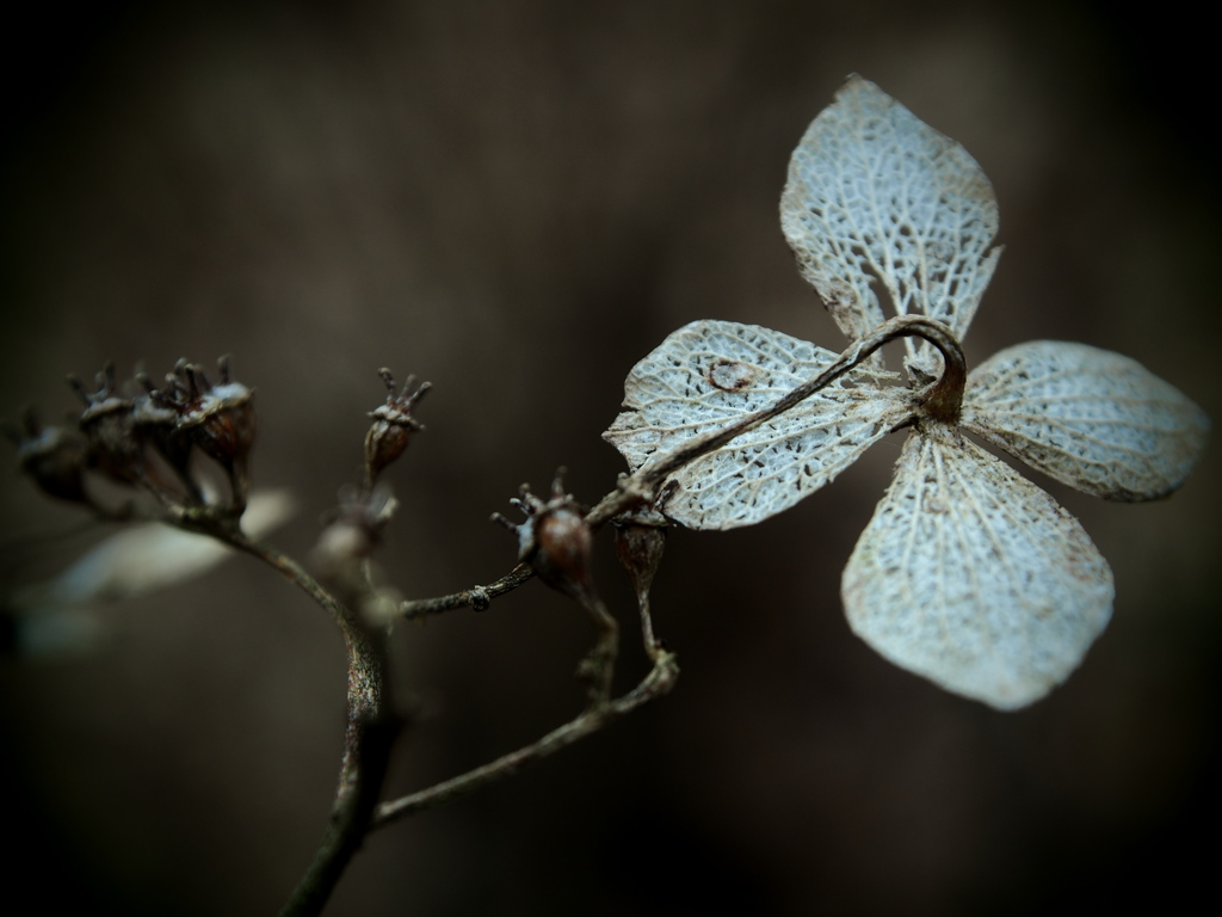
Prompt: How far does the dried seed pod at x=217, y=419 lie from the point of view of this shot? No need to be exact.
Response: 47 mm

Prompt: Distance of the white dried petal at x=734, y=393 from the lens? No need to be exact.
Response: 50 mm

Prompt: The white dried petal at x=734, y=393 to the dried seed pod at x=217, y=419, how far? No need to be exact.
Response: 27 mm

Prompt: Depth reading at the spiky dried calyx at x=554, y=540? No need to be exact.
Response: 42 mm

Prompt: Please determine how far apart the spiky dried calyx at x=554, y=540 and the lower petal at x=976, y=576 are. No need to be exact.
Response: 20 mm

